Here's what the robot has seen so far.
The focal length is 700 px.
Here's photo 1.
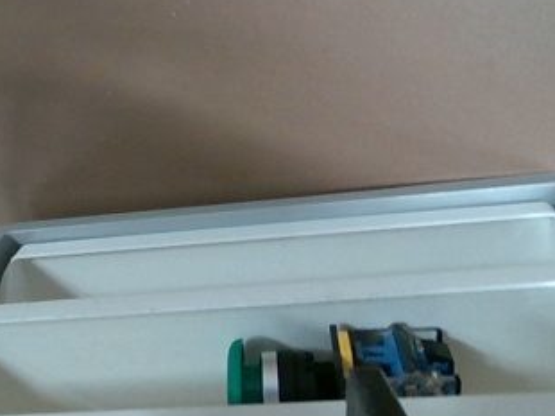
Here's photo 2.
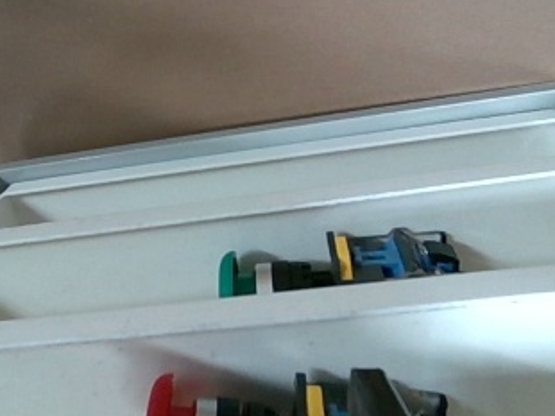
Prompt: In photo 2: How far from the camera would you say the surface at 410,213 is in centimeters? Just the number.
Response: 23.5

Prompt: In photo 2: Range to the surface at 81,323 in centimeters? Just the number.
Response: 18.8

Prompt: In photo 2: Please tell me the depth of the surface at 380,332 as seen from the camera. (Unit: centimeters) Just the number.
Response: 17.7

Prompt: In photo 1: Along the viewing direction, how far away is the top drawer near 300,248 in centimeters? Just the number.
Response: 31.6

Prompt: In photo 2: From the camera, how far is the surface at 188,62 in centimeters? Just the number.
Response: 30.6

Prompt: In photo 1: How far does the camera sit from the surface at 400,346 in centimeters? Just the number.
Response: 24.9

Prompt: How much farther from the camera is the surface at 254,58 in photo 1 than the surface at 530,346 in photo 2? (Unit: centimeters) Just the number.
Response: 12.9

